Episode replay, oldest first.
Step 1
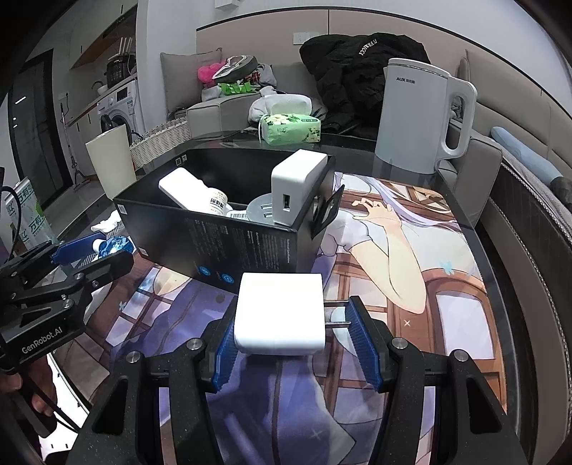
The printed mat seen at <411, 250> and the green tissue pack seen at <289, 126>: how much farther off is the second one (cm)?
21.1
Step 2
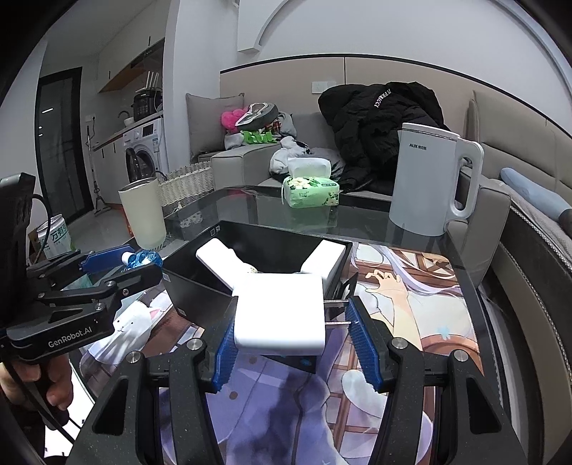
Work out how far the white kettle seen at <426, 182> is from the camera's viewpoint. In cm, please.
36.1
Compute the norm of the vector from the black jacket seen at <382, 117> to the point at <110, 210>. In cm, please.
293.7
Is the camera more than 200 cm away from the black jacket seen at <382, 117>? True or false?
false
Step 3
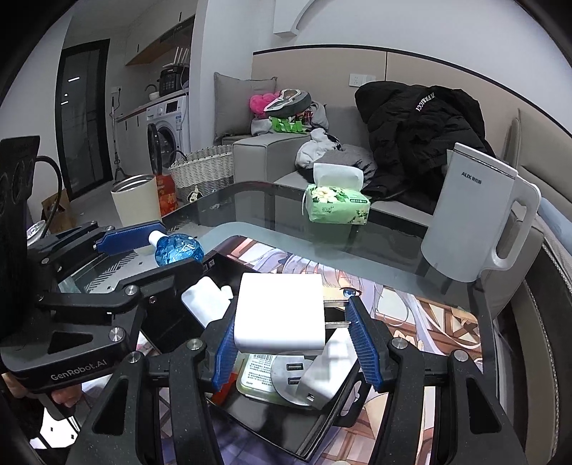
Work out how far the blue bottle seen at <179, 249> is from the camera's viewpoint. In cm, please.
12.8
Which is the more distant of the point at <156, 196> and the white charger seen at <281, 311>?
point at <156, 196>
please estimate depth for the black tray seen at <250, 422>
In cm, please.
14.3
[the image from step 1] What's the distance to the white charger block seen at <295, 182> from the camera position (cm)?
13.4
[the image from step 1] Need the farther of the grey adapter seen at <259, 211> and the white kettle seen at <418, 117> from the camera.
white kettle
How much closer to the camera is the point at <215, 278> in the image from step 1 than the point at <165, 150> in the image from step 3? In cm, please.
112.3
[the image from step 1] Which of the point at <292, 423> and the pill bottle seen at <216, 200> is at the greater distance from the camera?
pill bottle seen at <216, 200>
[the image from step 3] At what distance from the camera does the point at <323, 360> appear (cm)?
12.4
